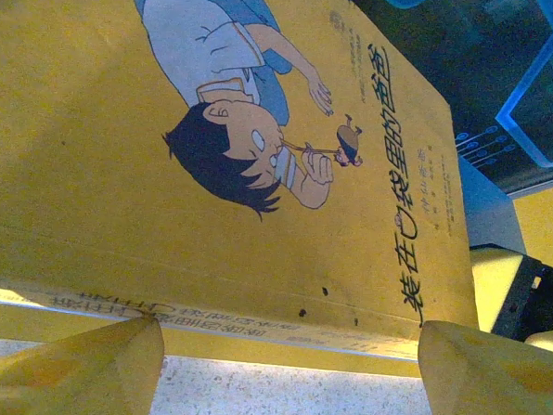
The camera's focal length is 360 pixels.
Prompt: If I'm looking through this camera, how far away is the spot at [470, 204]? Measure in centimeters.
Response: 33 cm

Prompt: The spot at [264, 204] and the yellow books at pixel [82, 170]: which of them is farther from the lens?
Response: the spot at [264, 204]

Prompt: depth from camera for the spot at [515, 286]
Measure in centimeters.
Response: 21 cm

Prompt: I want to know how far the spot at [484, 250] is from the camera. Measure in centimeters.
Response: 22 cm

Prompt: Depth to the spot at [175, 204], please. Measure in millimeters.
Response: 85 mm

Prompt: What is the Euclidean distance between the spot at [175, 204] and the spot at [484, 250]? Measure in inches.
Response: 8 in

